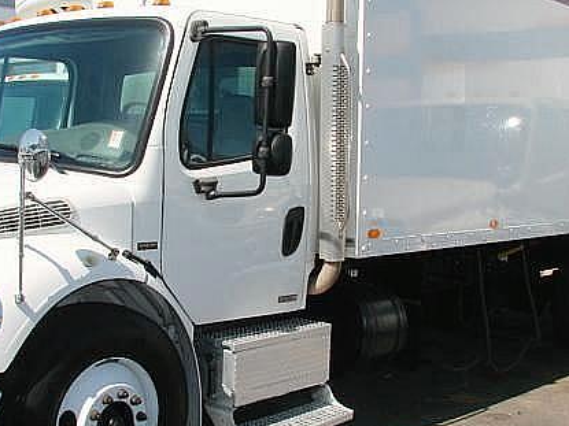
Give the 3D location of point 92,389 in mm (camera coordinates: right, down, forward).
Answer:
(-840, 774, 3987)

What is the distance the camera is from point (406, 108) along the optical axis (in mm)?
5431

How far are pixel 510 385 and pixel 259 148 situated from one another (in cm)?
380

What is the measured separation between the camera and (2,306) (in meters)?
3.63

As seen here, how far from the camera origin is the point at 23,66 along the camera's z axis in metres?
4.94

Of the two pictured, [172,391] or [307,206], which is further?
[307,206]

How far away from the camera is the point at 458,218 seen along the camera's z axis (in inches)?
235

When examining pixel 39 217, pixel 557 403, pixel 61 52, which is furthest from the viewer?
pixel 557 403

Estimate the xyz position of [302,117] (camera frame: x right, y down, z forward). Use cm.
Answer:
(10, -53, 504)

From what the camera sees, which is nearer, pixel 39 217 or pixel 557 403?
pixel 39 217

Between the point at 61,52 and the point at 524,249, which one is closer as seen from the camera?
the point at 61,52

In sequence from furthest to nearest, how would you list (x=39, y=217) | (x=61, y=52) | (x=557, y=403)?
1. (x=557, y=403)
2. (x=61, y=52)
3. (x=39, y=217)

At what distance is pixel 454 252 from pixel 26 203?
3.72 m

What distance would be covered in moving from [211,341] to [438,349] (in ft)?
13.8

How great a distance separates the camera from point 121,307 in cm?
421

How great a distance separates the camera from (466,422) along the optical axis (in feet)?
20.5

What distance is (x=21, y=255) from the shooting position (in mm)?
3601

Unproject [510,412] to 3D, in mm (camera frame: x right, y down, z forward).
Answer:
(1581, 1400, 6503)

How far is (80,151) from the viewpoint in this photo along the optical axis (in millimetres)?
4433

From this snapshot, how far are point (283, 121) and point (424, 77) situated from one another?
143cm

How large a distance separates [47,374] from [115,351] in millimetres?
355

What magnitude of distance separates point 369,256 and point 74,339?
198 cm

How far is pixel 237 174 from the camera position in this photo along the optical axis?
469 centimetres
